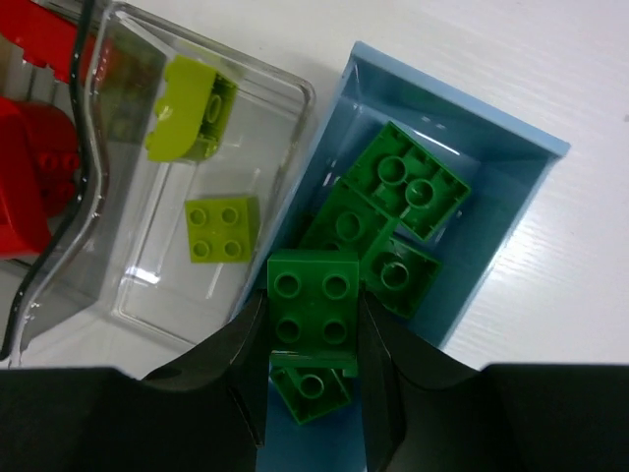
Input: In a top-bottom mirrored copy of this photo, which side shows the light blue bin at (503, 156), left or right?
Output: right
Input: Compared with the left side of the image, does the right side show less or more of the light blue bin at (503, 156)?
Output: more
